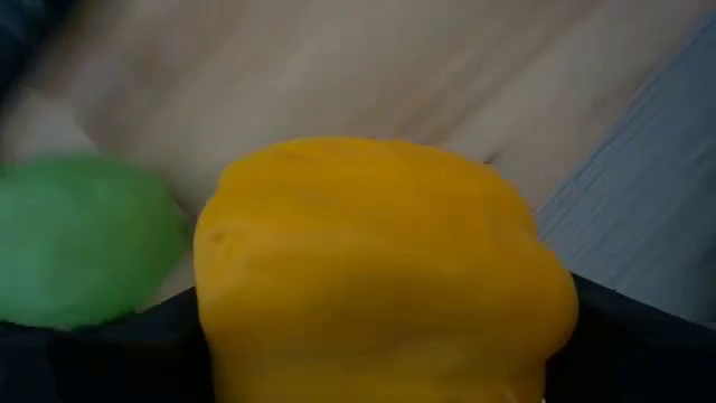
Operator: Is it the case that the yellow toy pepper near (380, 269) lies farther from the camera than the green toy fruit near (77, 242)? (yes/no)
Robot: No.
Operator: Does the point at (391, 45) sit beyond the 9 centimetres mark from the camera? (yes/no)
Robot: Yes.
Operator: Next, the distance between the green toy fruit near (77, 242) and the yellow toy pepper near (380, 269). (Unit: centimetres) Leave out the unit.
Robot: 15.3
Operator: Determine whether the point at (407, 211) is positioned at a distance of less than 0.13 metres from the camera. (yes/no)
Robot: Yes.
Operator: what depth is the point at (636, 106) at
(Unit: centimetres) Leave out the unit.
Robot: 16.3
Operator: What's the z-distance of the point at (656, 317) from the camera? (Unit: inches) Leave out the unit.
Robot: 2.6
